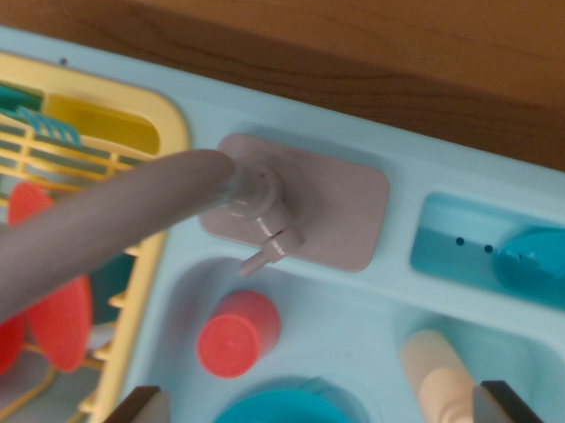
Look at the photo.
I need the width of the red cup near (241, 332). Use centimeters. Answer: 3.2 centimeters
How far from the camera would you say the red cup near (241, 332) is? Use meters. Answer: 0.301 meters
